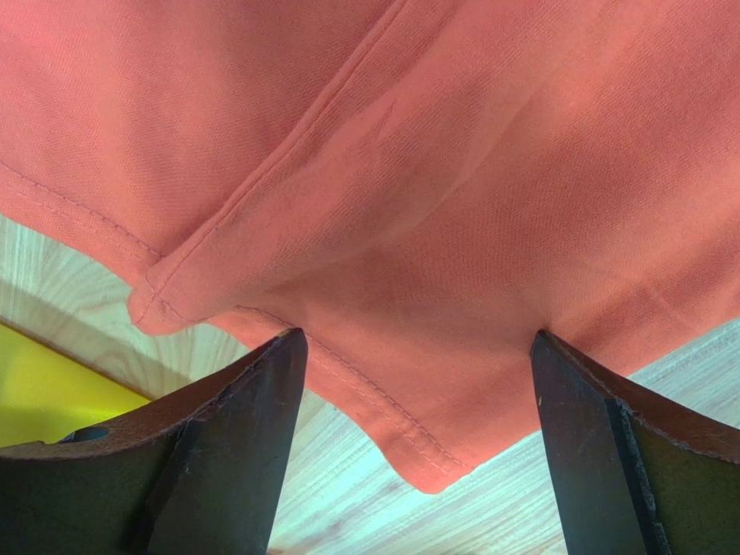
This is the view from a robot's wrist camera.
[INFO] Distance (the spot at pixel 666,225, the spot at pixel 299,148) (m): 0.093
[INFO] est. distance the spot at pixel 373,264 to the spot at pixel 447,48 (m): 0.062
[INFO] camera range to the spot at pixel 373,264 (m): 0.145
[INFO] farthest of the spot at pixel 299,148 and the spot at pixel 136,340: spot at pixel 136,340
[INFO] distance between the spot at pixel 136,340 and the spot at pixel 137,222 (m): 0.056
[INFO] more remote of the spot at pixel 385,201 and the spot at pixel 447,48: spot at pixel 385,201
[INFO] the spot at pixel 137,222 z-depth (m): 0.161
[INFO] the spot at pixel 666,225 distance to camera (m): 0.115
